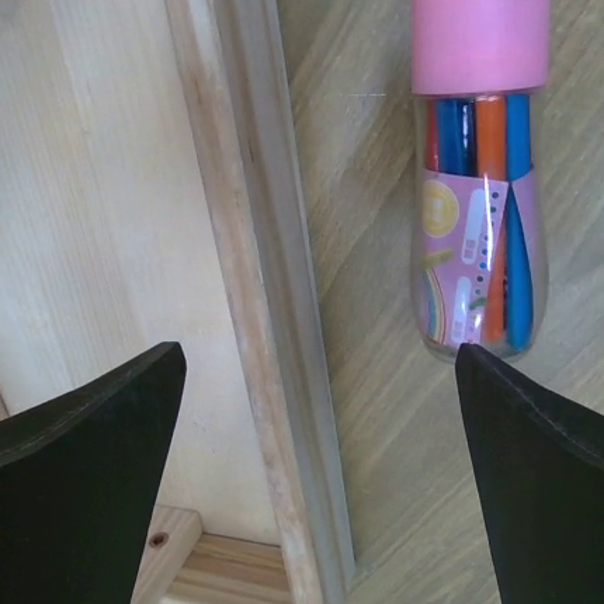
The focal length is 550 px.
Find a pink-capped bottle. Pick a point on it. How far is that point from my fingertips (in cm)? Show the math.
Where the fingertips would meet: at (318, 354), depth ≈ 14.9 cm
Pink-capped bottle: at (481, 38), depth ≈ 15.6 cm
Ahead = object depth - fingertip depth = 15.6 - 14.9 = 0.7 cm
Right of the fingertips ≈ 4.6 cm
Down from the fingertips ≈ -8.9 cm
Distance = √(ahead² + right² + down²) = √(0.7² + 4.6² + (-8.9)²) = 10.0 cm
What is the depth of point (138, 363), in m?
0.128
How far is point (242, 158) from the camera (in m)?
0.183
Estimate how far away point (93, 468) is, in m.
0.097
